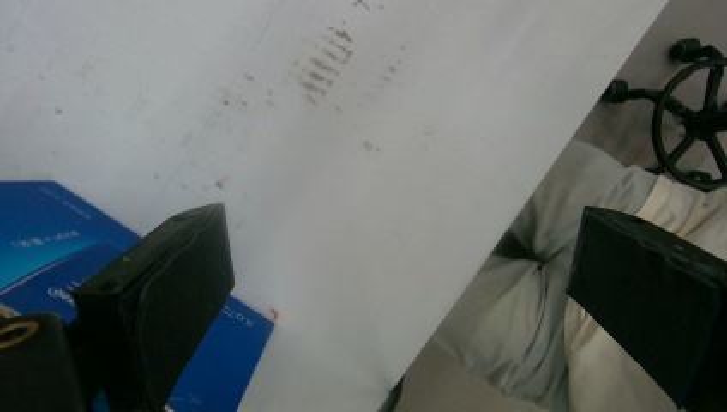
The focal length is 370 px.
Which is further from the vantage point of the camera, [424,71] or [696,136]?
[696,136]

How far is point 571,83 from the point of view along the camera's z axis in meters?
0.37

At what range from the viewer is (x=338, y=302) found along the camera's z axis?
1.221 feet

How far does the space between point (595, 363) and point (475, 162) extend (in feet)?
0.99

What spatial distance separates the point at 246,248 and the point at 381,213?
0.14 meters

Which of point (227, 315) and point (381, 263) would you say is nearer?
point (227, 315)

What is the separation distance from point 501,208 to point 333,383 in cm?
24.7

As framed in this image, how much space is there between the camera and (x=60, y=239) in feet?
0.89

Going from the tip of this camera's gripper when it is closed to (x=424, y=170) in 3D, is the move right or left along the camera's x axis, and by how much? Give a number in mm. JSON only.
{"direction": "right", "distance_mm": 49}

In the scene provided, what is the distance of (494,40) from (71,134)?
405mm

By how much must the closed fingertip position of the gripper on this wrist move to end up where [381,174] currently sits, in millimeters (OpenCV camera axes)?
(7, -38, 248)

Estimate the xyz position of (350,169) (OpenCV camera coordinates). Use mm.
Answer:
(-13, -36, 358)

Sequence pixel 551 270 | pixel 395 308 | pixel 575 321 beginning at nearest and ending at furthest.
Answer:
pixel 395 308 < pixel 575 321 < pixel 551 270

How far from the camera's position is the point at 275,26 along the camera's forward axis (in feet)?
1.11

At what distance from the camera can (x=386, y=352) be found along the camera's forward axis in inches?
15.03

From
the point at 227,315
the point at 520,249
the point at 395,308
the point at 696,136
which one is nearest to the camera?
the point at 227,315

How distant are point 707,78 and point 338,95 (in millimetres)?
1260

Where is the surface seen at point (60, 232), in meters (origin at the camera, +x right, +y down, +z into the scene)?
(-0.228, 0.020, 0.278)

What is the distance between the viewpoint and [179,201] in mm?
351

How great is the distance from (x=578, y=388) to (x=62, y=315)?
53.5cm

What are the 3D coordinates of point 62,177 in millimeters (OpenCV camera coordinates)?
(-279, -27, 341)

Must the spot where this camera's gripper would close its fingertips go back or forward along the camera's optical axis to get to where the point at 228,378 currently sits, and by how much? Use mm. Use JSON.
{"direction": "forward", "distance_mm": 152}

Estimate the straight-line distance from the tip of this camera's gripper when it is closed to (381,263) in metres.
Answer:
0.26

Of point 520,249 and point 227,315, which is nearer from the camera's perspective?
point 227,315

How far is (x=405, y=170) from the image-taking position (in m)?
0.36

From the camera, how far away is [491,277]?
538 mm

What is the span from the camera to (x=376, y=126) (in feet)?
1.17
